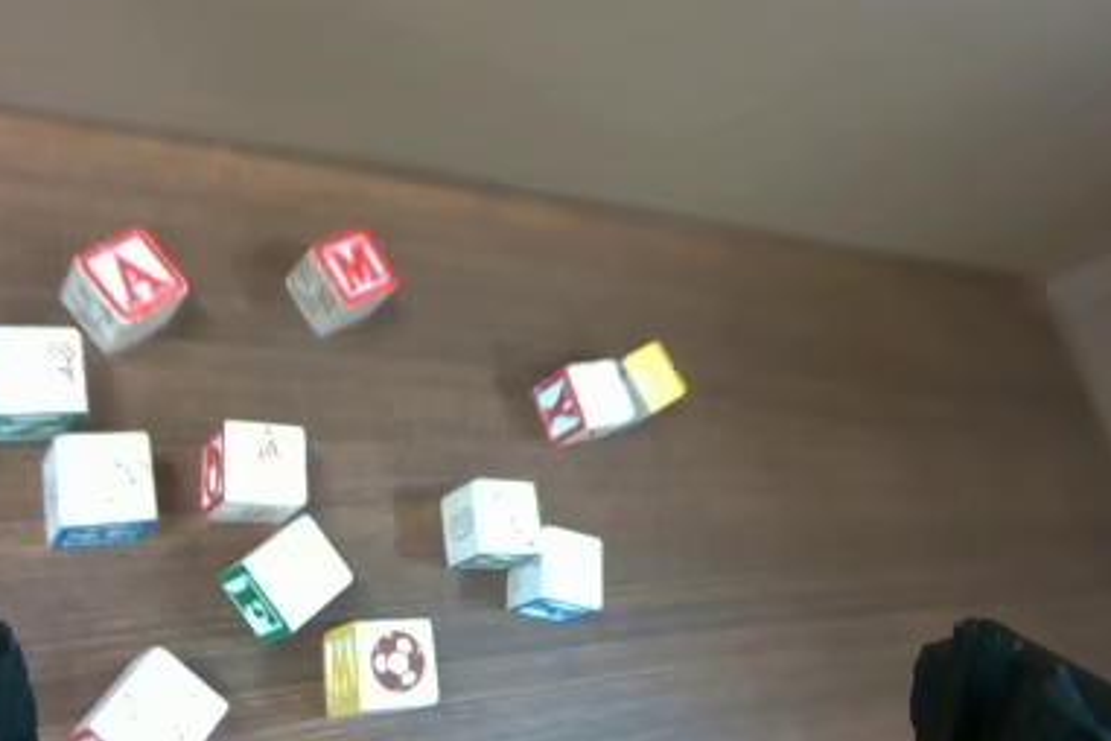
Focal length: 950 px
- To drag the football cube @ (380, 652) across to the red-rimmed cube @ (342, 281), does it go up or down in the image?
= up
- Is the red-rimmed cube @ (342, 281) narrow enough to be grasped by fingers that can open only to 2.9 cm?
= No
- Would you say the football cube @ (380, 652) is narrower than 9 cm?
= Yes
